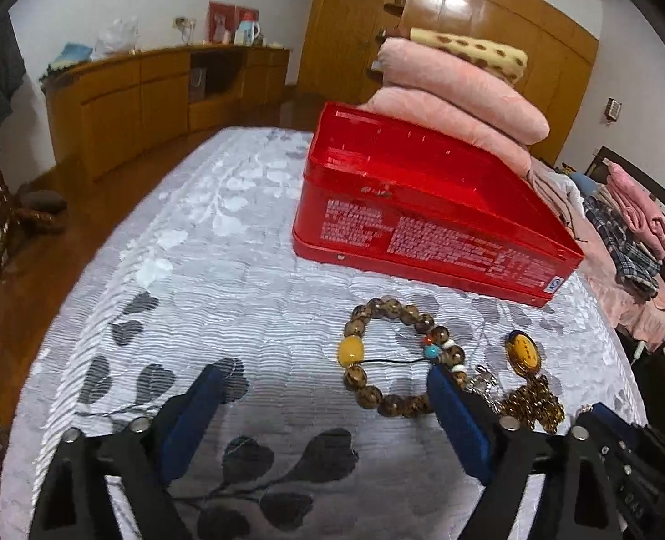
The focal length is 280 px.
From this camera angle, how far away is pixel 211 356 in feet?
0.401

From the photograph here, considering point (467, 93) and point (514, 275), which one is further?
point (467, 93)

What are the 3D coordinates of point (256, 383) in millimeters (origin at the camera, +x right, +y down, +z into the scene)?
(-35, 52, 118)

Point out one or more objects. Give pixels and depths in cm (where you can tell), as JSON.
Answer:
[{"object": "open red tin", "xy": [420, 206], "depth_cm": 15.4}, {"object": "wooden cabinet", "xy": [143, 93], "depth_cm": 98.2}, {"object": "brown bead bracelet", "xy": [370, 343]}]

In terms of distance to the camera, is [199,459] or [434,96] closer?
[199,459]

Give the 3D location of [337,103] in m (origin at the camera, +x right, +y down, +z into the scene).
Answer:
(0.008, -0.207, 0.304)

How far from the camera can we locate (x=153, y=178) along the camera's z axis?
3.599 ft

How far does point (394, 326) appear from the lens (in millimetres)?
161

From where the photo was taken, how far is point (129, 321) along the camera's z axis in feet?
0.399

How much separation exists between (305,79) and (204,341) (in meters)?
4.128

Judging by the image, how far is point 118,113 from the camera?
0.906m

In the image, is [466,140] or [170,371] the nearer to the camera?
[170,371]

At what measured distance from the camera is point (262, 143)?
32.9 centimetres

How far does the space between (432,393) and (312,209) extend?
0.118m

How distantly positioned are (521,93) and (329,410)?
11.889ft

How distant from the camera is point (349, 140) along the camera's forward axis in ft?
1.106

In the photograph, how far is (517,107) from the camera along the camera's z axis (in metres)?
0.674

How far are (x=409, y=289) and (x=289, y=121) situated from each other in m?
2.250
